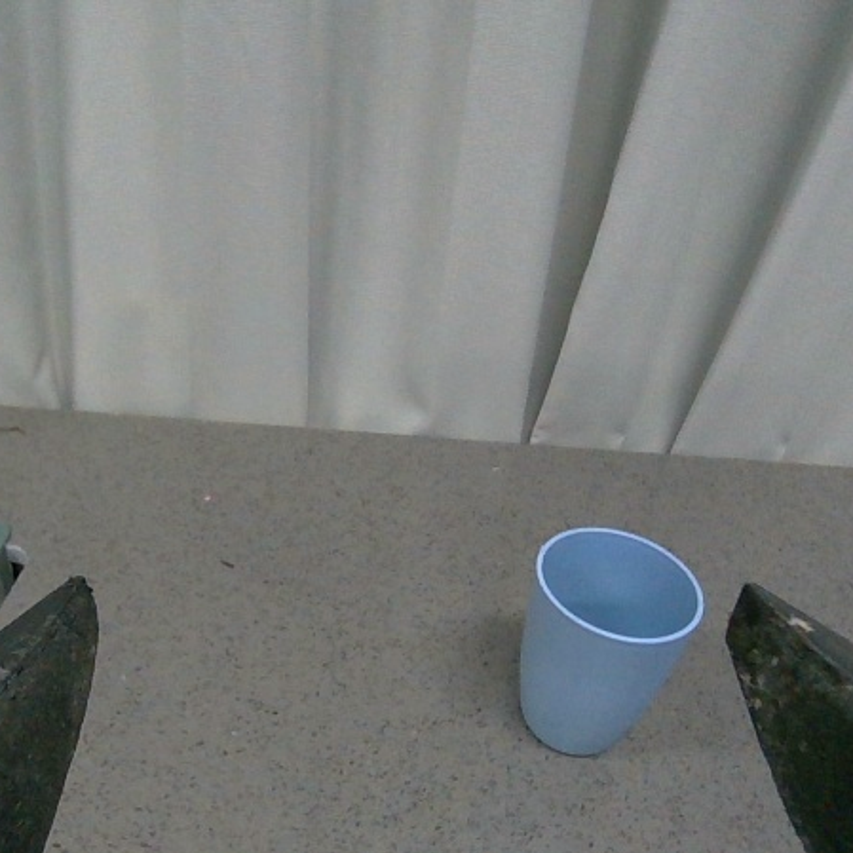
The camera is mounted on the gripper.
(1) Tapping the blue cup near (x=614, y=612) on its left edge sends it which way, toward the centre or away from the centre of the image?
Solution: away from the centre
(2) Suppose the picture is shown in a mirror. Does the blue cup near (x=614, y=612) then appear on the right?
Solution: no
